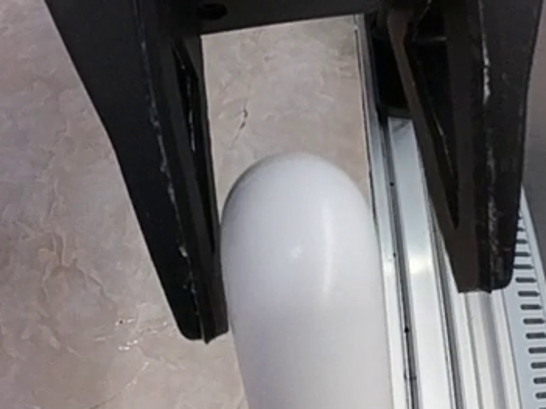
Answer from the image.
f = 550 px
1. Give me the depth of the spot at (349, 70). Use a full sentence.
The camera sees the spot at (349, 70) at a depth of 46.5cm.
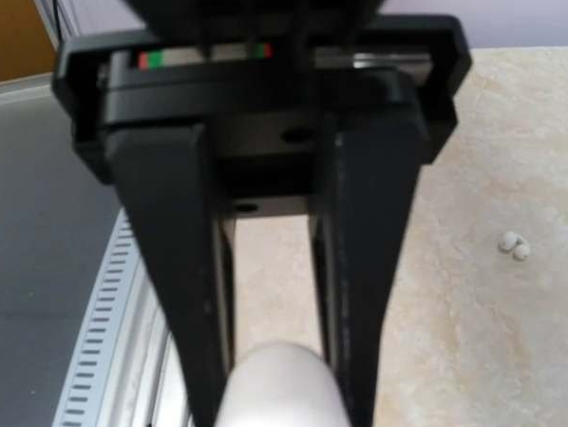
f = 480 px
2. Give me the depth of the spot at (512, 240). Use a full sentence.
The camera sees the spot at (512, 240) at a depth of 40.8cm.
